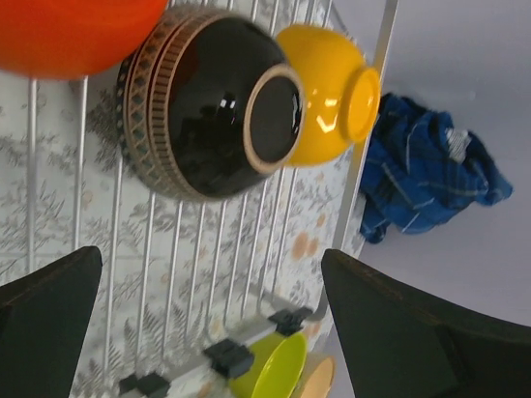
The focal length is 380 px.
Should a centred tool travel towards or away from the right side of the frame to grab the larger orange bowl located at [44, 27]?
away from
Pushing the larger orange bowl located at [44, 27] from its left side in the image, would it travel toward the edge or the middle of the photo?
the middle
